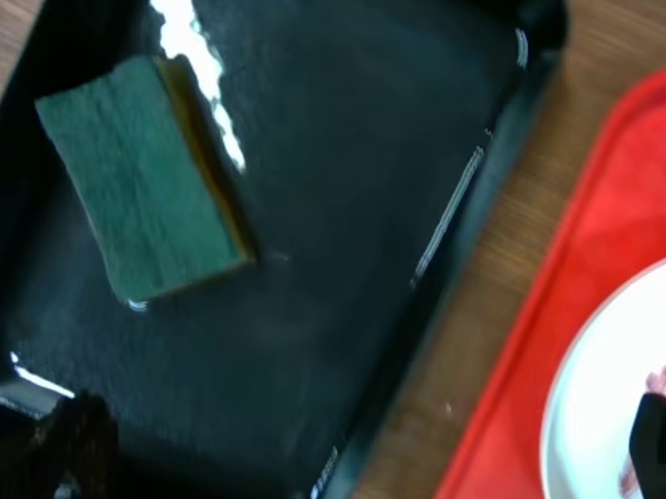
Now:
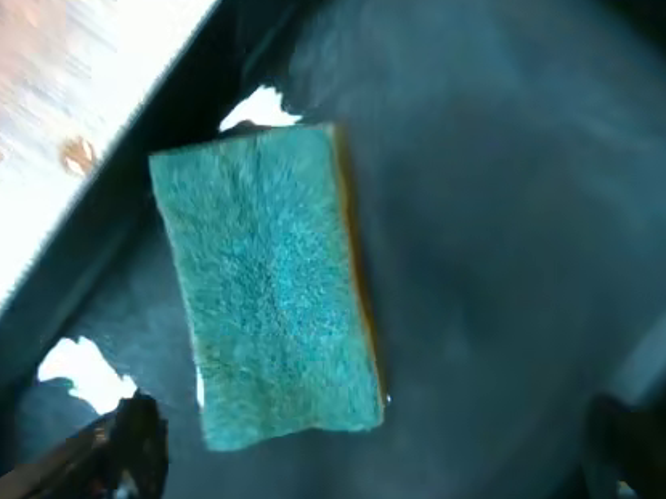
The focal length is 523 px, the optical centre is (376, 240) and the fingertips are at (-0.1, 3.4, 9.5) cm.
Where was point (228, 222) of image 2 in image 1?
[101, 138]
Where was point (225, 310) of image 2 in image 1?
[110, 199]
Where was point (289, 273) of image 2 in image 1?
[152, 167]
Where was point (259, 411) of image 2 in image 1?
[149, 267]
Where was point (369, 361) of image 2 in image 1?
[221, 215]
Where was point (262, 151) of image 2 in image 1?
[114, 85]
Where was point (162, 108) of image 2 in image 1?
[32, 65]
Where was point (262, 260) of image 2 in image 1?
[132, 162]
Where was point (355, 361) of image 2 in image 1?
[209, 217]
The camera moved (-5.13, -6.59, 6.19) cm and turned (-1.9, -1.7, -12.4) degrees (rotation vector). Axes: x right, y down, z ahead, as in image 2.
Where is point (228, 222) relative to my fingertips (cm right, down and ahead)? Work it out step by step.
In image 1: (101, 138)
Lens distortion: small
With the camera's turn undone = (101, 138) rotated by (1.9, 1.7, 12.4) degrees = (148, 67)
Parallax in y = 67 - 222 = -155 px
Pixels from centre = 67 - 240 = -173 px
Depth = (focal length * move down - pixels from centre * move ahead) / parallax = (523 * (-6.59) - (-173) * 6.19) / (-155) = (-3446.57 - (-1070.87)) / (-155) = -2375.7 / (-155) = 15.3 cm
Right of the camera = (x - centre x) * depth / focal length = (228 - 376) * 15.3 / 523 = -4.3 cm
Down from the camera = (y - centre y) * depth / focal length = (222 - 240) * 15.3 / 523 = -0.5 cm
Offset = (right, down, depth) - fingertips = (-4.3, -0.5, 15.3) - (-0.1, 3.4, 9.5) = (-4.2, -3.9, 5.8) cm
Would the fingertips close on that exact spot? no
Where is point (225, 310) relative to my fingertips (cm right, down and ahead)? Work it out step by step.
In image 1: (110, 199)
Lens distortion: small
With the camera's turn undone = (110, 199) rotated by (1.9, 1.7, 12.4) degrees = (145, 128)
Parallax in y = 128 - 310 = -182 px
Pixels from centre = 128 - 240 = -112 px
Depth = (focal length * move down - pixels from centre * move ahead) / parallax = (523 * (-6.59) - (-112) * 6.19) / (-182) = (-3446.57 - (-693.28)) / (-182) = -2753.29 / (-182) = 15.1 cm
Right of the camera = (x - centre x) * depth / focal length = (225 - 376) * 15.1 / 523 = -4.4 cm
Down from the camera = (y - centre y) * depth / focal length = (310 - 240) * 15.1 / 523 = 2.0 cm
Offset = (right, down, depth) - fingertips = (-4.4, 2.0, 15.1) - (-0.1, 3.4, 9.5) = (-4.3, -1.4, 5.6) cm
Would the fingertips close on that exact spot? no
